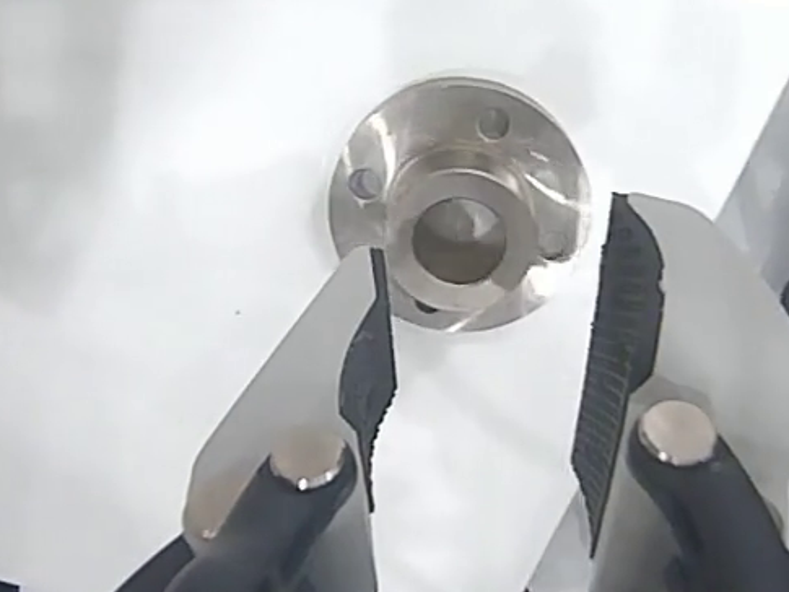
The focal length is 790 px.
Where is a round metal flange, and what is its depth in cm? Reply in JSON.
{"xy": [461, 173], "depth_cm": 15.8}
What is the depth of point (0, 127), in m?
0.166
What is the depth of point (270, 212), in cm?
17.5
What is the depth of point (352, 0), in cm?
15.7
